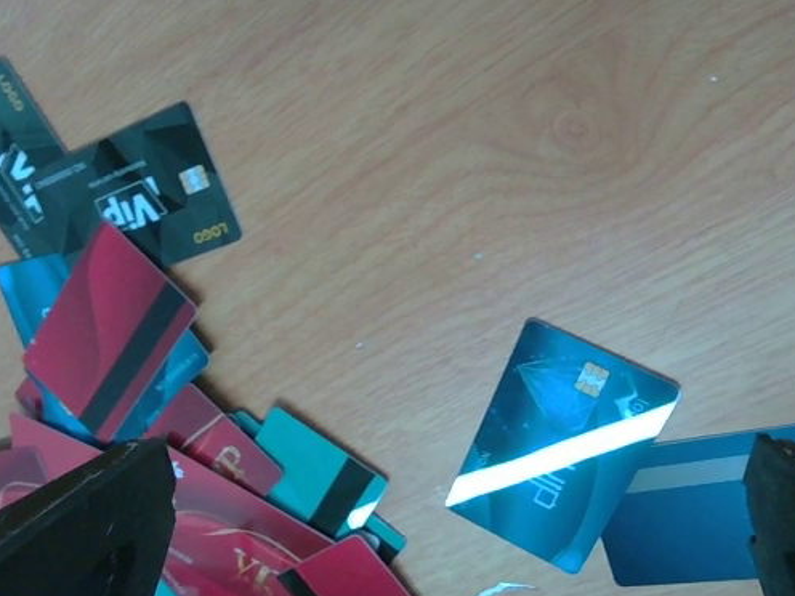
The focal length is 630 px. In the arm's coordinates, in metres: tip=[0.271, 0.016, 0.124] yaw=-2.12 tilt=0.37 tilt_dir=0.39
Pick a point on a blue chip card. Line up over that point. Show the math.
Blue chip card: at (563, 446)
Going straight down, the gripper lands at: (566, 275)
Gap right in the image: about 0.002 m
Gap up in the image: about -0.060 m
Image right, in the arm's axes = (cos(yaw), sin(yaw)) = (cos(-2.12), sin(-2.12)) = (-0.522, -0.853)
Image up, in the arm's axes = (-sin(yaw), cos(yaw)) = (0.853, -0.522)
Move = gap right * image right + gap up * image up = 0.002 * (-0.522, -0.853) + (-0.060) * (0.853, -0.522) = (-0.052, 0.030) m
New position = tip + move = (0.271, 0.016) + (-0.052, 0.030) = (0.219, 0.046) m
Length of the move = sqrt((-0.052)^2 + 0.030^2) = 0.060 m
Already lined up (within 0.02 m)? 0.060 >= 0.02, so no
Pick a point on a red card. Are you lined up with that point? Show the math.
Red card: at (109, 329)
Going straight down, the gripper lands at: (566, 275)
Gap right in the image: about -0.181 m
Gap up in the image: about -0.036 m
Image right, in the arm's axes = (cos(yaw), sin(yaw)) = (cos(-2.12), sin(-2.12)) = (-0.522, -0.853)
Image up, in the arm's axes = (-sin(yaw), cos(yaw)) = (0.853, -0.522)
Move = gap right * image right + gap up * image up = -0.181 * (-0.522, -0.853) + (-0.036) * (0.853, -0.522) = (0.064, 0.173) m
New position = tip + move = (0.271, 0.016) + (0.064, 0.173) = (0.335, 0.189) m
Length of the move = sqrt(0.064^2 + 0.173^2) = 0.184 m
Lined up (within 0.02 m)? 0.184 >= 0.02, so no
